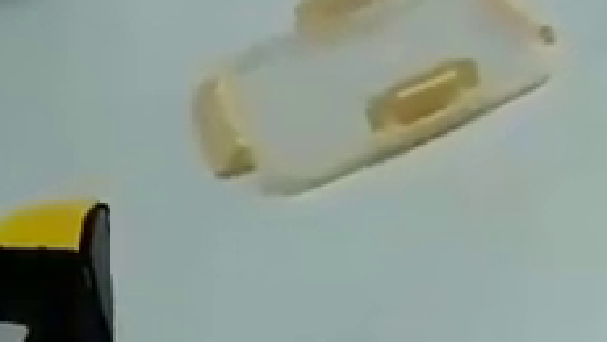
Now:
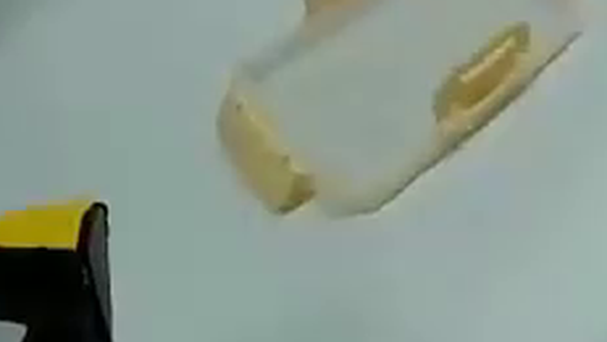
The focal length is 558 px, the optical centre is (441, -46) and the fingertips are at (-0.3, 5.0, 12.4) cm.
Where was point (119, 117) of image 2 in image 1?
[116, 80]
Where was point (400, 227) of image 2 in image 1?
[315, 211]
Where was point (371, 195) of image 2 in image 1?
[302, 180]
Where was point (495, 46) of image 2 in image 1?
[437, 73]
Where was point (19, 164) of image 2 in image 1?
[21, 105]
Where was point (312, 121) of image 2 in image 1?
[273, 111]
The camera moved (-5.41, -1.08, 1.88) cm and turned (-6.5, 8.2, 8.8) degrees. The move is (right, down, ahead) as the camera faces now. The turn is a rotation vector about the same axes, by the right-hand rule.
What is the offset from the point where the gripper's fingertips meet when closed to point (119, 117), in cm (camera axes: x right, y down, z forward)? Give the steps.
Match in image 1: (116, 80)
Lens distortion: noticeable, but triangulation still works here
Without the rotation = (116, 80) rotated by (6.5, -8.2, -8.8) degrees = (30, 82)
Shift in x = 30 - 119 = -89 px
Pixels from centre = 30 - 441 = -411 px
Depth = (focal length * move right - pixels from centre * move ahead) / shift = (558 * (-5.41) - (-411) * 1.88) / (-89) = (-3018.78 - (-772.68)) / (-89) = -2246.1 / (-89) = 25.2 cm
Right of the camera ~ -17.1 cm
Down from the camera ~ 8.7 cm
Offset = (right, down, depth) - fingertips = (-17.1, 8.7, 25.2) - (-0.3, 5.0, 12.4) = (-16.8, 3.7, 12.8) cm
Between the fingers? no
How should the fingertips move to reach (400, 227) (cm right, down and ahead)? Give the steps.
Match in image 1: (315, 211)
Lens distortion: noticeable, but triangulation still works here
Without the rotation = (315, 211) rotated by (6.5, -8.2, -8.8) degrees = (273, 168)
Shift in x = 273 - 400 = -127 px
Pixels from centre = 273 - 441 = -168 px
Depth = (focal length * move right - pixels from centre * move ahead) / shift = (558 * (-5.41) - (-168) * 1.88) / (-127) = (-3018.78 - (-315.84)) / (-127) = -2702.94 / (-127) = 21.3 cm
Right of the camera ~ -1.7 cm
Down from the camera ~ 11.4 cm
Offset = (right, down, depth) - fingertips = (-1.7, 11.4, 21.3) - (-0.3, 5.0, 12.4) = (-1.4, 6.4, 8.9) cm
Between the fingers? no
